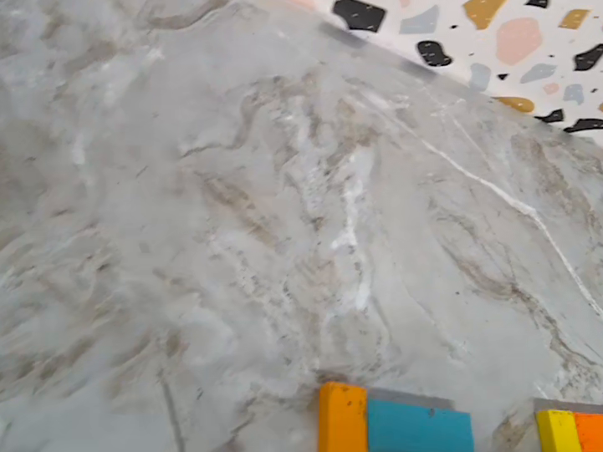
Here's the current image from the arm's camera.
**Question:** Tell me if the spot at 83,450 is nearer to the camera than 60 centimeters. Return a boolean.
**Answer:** true

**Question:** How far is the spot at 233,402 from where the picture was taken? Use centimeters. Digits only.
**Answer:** 35.0

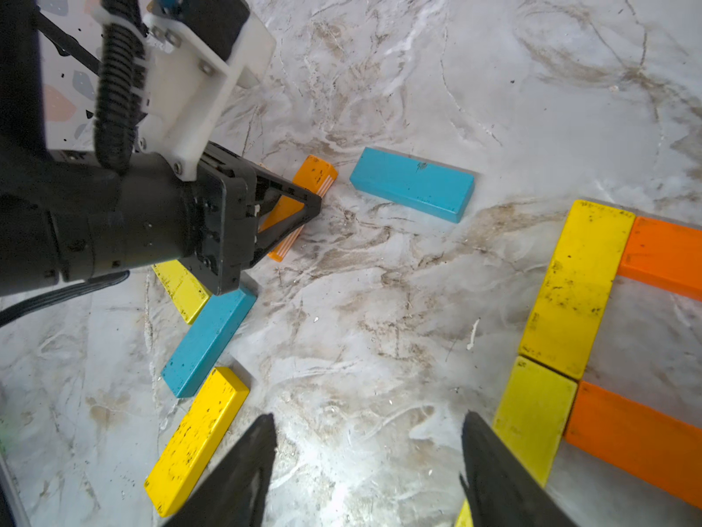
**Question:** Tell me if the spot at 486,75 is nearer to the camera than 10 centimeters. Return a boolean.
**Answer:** false

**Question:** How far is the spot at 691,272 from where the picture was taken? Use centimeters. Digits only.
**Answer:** 13.3

